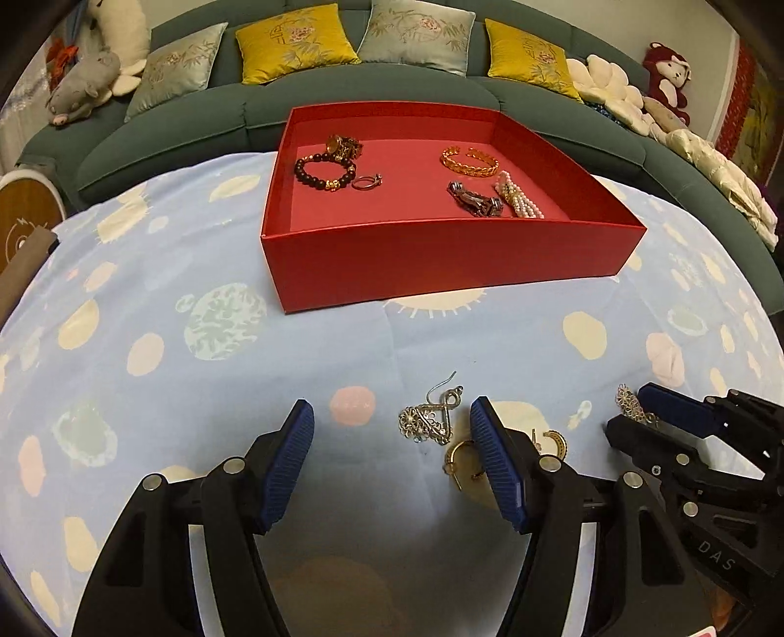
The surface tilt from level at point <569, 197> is 90°.
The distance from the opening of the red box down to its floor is 4.8cm.
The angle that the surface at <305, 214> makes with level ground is 3°.
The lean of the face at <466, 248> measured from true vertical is 1°.
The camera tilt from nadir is 37°.
